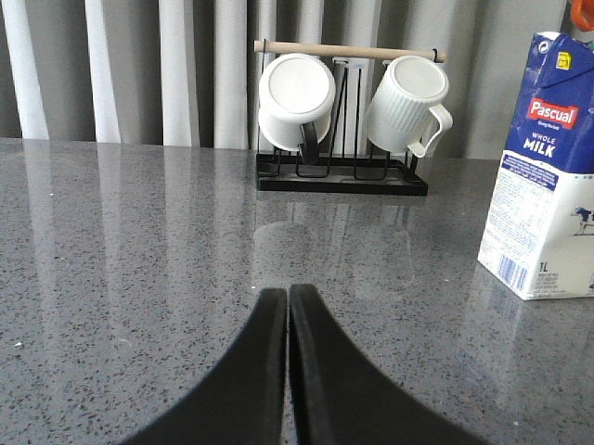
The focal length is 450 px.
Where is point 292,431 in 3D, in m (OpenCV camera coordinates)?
(-0.002, 0.115, 0.229)

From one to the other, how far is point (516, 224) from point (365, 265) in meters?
0.129

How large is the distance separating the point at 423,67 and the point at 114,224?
38.7cm

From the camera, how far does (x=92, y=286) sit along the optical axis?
1.141 ft

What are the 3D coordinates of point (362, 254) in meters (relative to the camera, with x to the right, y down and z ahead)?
(0.061, 0.049, 0.428)

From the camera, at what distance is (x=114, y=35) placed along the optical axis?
68.6 centimetres

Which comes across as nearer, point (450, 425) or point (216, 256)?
point (450, 425)

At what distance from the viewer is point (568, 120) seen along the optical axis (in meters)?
0.328

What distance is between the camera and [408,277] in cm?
39.2

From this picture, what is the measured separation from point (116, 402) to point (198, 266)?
15.0 cm

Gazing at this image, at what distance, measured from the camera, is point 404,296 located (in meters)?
0.363

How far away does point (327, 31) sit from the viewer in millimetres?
724

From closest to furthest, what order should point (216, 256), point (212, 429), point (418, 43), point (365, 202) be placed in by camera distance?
1. point (212, 429)
2. point (216, 256)
3. point (365, 202)
4. point (418, 43)

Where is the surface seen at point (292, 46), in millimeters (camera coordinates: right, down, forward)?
(-6, -194, 570)

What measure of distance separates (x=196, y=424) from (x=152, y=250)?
363 millimetres

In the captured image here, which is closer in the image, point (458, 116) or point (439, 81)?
point (439, 81)

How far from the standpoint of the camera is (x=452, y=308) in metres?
0.352

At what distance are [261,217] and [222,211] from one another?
44mm

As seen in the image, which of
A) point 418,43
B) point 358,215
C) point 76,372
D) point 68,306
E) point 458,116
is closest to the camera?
point 76,372

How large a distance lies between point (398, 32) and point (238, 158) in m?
0.327

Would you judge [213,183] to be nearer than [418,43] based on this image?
Yes

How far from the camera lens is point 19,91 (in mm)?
712

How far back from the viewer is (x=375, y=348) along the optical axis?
0.301 m
